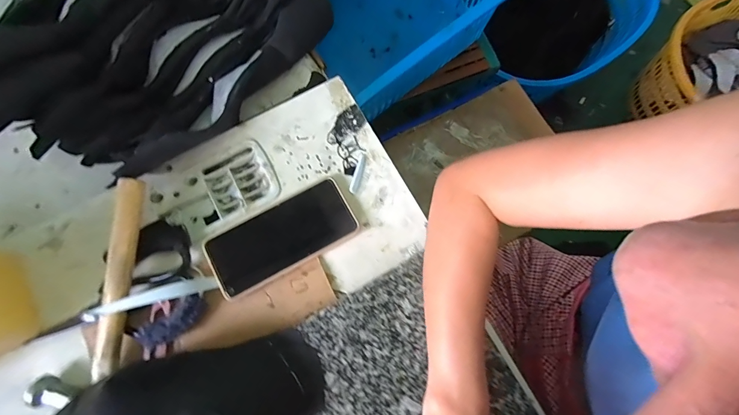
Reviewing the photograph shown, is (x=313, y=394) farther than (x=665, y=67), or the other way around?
(x=665, y=67)

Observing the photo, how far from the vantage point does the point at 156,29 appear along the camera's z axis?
424 mm

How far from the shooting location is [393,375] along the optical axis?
34.9 centimetres

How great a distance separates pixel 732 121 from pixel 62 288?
0.600 meters

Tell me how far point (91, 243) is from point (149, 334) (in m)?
0.149

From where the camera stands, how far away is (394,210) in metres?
0.406

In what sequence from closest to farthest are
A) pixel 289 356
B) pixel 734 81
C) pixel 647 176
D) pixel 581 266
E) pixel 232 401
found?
1. pixel 647 176
2. pixel 232 401
3. pixel 289 356
4. pixel 581 266
5. pixel 734 81

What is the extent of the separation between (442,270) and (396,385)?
0.432 feet

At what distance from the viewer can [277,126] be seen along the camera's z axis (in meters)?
0.429

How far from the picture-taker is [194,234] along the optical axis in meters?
0.406

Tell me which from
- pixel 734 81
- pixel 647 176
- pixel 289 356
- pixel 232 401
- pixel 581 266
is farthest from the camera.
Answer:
pixel 734 81

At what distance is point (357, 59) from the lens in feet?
2.612

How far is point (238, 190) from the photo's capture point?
1.368ft

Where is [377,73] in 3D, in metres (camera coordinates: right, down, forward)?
(0.018, -0.299, 0.773)

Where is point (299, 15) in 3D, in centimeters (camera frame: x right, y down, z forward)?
(-9.3, -25.7, 46.5)

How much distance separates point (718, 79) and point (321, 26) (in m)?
1.328

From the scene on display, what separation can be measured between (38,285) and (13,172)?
0.567 feet

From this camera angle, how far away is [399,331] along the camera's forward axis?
1.177ft

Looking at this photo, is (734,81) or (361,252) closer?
(361,252)

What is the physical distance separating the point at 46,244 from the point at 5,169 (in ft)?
0.477

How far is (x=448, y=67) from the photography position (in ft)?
2.511

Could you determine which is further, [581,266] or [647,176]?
[581,266]

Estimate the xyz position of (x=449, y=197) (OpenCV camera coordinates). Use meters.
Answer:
(0.076, -0.009, 0.331)
